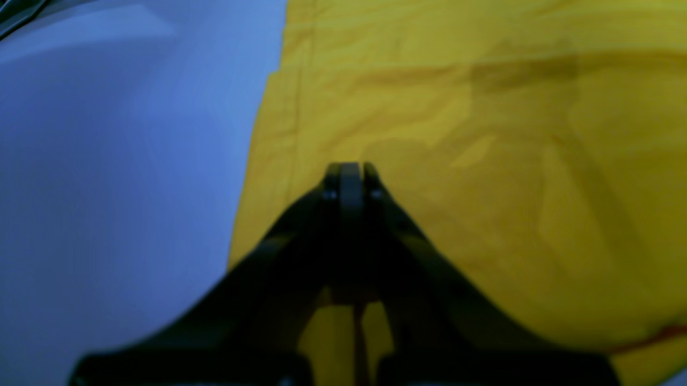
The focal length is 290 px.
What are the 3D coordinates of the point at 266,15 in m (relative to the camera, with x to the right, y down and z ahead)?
(-0.058, -0.126, 0.202)

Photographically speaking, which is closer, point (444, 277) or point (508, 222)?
point (444, 277)

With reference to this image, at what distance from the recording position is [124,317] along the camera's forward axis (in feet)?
0.403

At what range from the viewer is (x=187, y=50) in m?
0.199

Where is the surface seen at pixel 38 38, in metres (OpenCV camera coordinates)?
(-0.279, -0.141, 0.254)

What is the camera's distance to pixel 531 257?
4.73 inches

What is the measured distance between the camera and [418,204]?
13.5 centimetres

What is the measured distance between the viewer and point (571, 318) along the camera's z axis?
109mm

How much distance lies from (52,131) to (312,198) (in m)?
0.207

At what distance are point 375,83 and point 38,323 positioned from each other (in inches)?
7.85

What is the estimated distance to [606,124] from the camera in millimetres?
141

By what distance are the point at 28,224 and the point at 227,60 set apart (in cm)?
14.2

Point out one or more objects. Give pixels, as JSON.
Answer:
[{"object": "cloth", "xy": [483, 187]}]

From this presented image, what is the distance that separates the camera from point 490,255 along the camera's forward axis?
12.1cm

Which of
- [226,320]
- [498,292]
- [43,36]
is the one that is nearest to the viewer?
[226,320]

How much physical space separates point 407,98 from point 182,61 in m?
0.151

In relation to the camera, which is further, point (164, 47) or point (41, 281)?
point (164, 47)

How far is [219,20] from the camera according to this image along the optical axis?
0.686 ft
